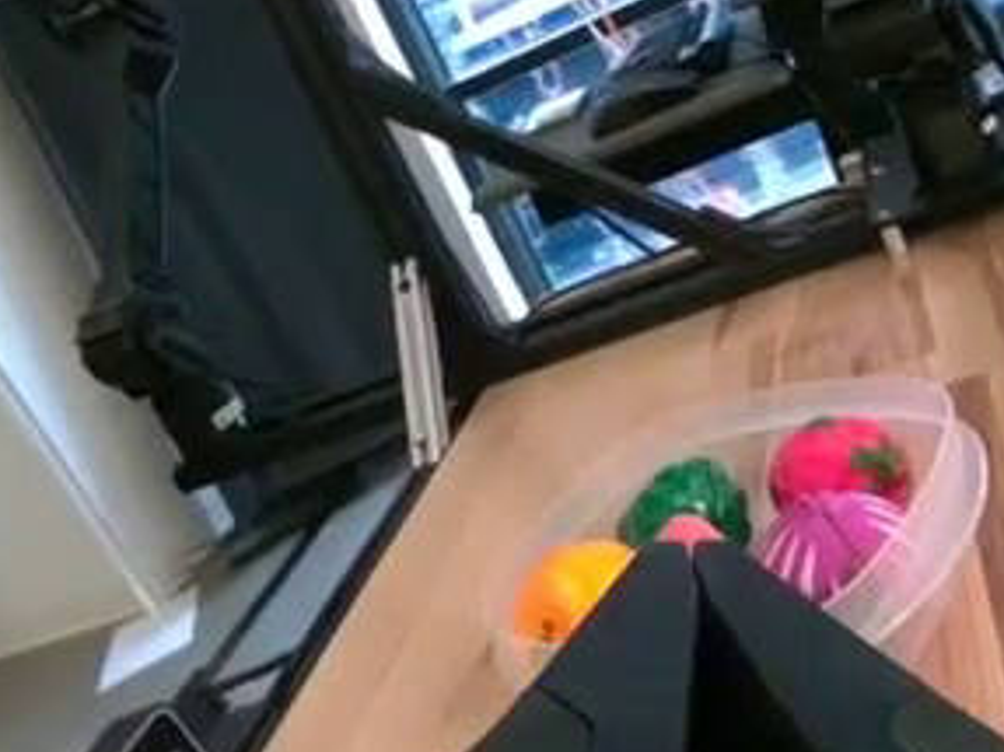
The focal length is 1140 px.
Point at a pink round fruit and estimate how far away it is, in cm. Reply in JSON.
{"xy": [837, 456], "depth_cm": 40.8}
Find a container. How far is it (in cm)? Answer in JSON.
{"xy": [893, 603], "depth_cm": 33.8}
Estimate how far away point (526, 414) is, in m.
0.740
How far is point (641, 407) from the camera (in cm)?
66.7
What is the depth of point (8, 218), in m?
3.438
